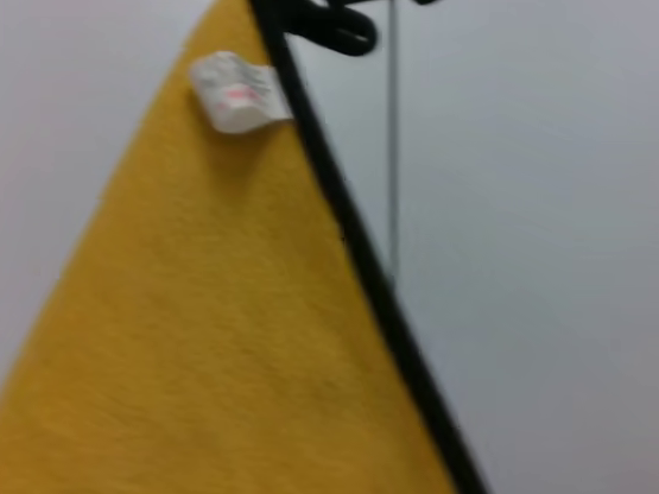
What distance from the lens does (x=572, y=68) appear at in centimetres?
47.7

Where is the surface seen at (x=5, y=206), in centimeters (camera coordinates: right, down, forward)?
(-18.7, -2.4, 42.4)

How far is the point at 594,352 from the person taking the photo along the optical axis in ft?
1.47

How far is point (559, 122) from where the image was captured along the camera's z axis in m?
0.47

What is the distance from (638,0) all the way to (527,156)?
14.4 cm

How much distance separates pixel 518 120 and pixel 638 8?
0.13 metres

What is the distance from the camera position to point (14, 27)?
456 mm

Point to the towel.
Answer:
(238,363)

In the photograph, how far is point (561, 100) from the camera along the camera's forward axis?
0.47 metres

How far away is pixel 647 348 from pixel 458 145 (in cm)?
17.2

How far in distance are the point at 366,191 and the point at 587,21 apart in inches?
7.68

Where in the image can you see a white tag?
(240, 94)

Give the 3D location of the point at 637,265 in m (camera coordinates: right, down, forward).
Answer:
(0.194, 0.012, 0.458)

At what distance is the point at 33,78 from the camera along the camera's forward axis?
1.466 feet

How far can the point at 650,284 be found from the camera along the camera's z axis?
1.500ft

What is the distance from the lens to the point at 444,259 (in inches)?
17.37
